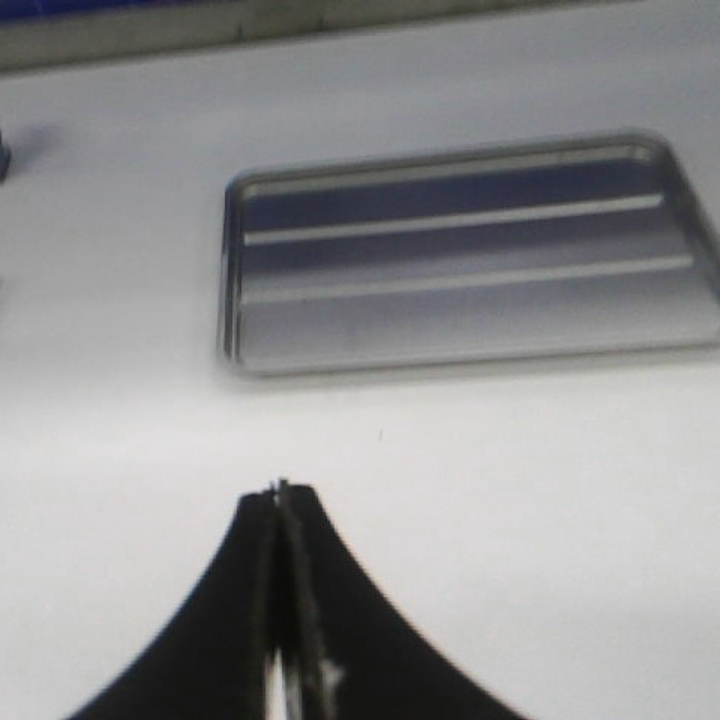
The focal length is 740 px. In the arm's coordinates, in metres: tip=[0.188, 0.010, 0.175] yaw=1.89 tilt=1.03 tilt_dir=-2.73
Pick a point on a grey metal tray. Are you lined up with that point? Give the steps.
Grey metal tray: at (575, 246)
Where the gripper would land if lowered vertically: below the picture
Gap right in the picture ≈ 0.122 m
Gap up in the picture ≈ 0.214 m
Picture right, in the arm's axes = (cos(yaw), sin(yaw)) = (cos(1.89), sin(1.89)) = (-0.314, 0.949)
Picture up, in the arm's axes = (-sin(yaw), cos(yaw)) = (-0.949, -0.314)
Move = gap right · picture right + gap up · picture up = 0.122 · (-0.314, 0.949) + 0.214 · (-0.949, -0.314) = (-0.241, 0.049) m
Target = tip + move = (0.188, 0.010) + (-0.241, 0.049) = (-0.053, 0.059) m
Distance to move = √((-0.241)² + 0.049²) = 0.246 m
Lined up (within 0.02 m)? 0.246 ≥ 0.02, so no
